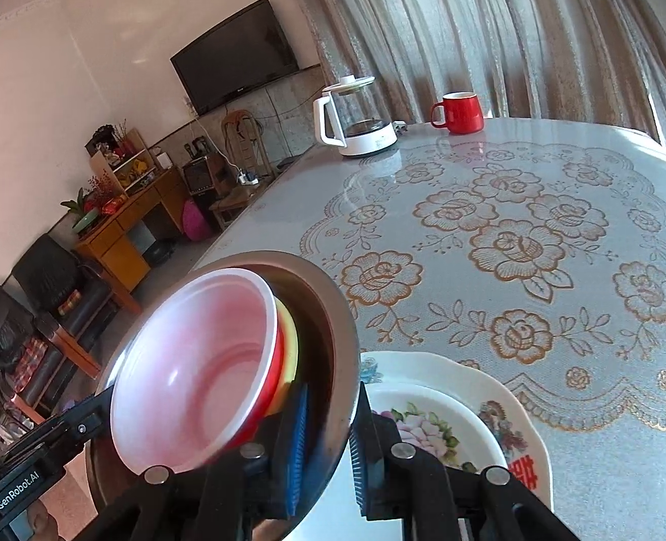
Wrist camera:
### Estimate depth: the surface at [211, 180]. In m, please. Roughly is fine. Tell me briefly.
Approximately 2.4 meters.

### Give me the depth of the surface at [489, 64]. In m, please. Roughly is fine. Answer in a sentence.
It's roughly 1.3 meters from the lens.

### Is the surface at [97, 147] in excess of 4.3 meters from the lens? Answer yes or no.
no

### Depth check: is the surface at [211, 159] in front of the surface at [336, 261] from the camera's point of view? Answer yes or no.
no

### I'm trying to figure out how much farther back the surface at [267, 170] is than the surface at [568, 187]. Any idea in m? Roughly is fine. Tell me briefly.
1.9 meters behind.

### How long would a straight line from the surface at [211, 159] to the surface at [211, 180] be in m? Roughly is fine. Tell me briefly.
roughly 0.2 meters

